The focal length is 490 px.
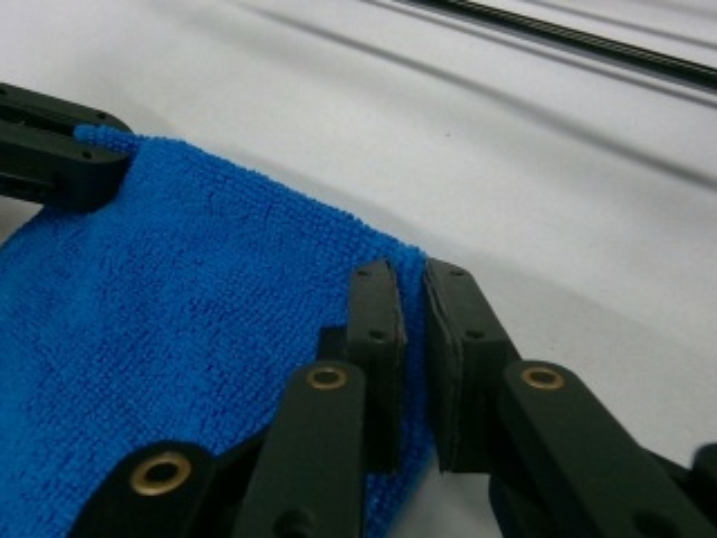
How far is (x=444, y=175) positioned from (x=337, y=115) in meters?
0.04

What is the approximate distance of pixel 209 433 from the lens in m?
0.09

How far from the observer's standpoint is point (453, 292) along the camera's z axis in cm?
8.5

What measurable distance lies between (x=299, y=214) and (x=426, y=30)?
0.09m

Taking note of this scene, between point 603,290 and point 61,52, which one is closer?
point 603,290

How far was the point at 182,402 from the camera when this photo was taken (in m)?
0.10

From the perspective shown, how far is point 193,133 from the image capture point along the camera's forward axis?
177mm

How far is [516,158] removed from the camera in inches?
5.12

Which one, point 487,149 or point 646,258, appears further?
point 487,149

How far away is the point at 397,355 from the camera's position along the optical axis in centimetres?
7.3

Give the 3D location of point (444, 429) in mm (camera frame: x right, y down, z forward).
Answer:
(14, 25, 77)

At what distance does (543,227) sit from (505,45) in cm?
6.6

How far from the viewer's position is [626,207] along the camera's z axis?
11.5 cm

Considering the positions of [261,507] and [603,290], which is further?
[603,290]

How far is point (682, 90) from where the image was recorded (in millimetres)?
124

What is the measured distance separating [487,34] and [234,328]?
12.1 cm

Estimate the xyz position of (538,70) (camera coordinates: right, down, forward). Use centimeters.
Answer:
(5.3, -5.8, 14.1)
